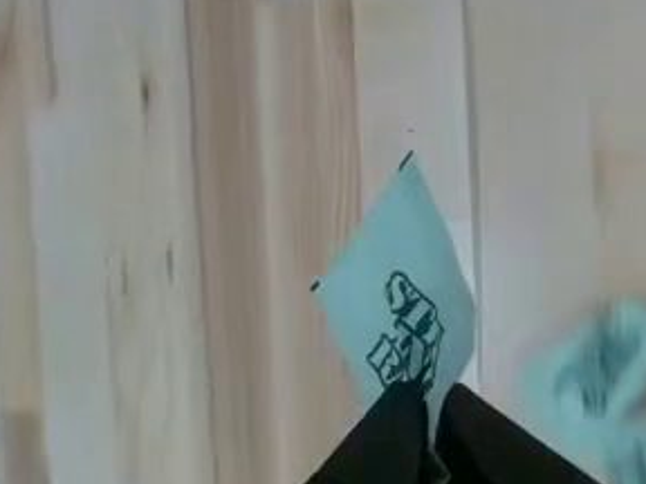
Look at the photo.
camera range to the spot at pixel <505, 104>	265 millimeters.
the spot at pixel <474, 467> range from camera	76 millimeters.
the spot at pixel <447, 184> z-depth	274 millimeters.
